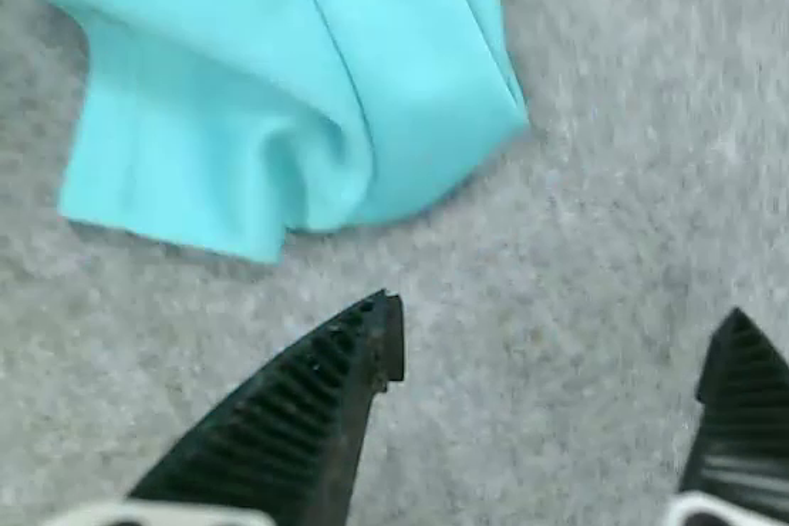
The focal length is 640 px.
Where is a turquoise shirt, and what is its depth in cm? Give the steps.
Position in the image: (285, 63)
Endpoints: (88, 76), (515, 76)
Apparent span = 515 - 88 = 427 px
Physical span ≈ 13.1 cm
Distance from the camera = focal length × physical span / apparent span = 640 × 13.1 / 427 = 19.6 cm
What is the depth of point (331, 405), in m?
0.100
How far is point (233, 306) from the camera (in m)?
0.212
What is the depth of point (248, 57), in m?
0.196
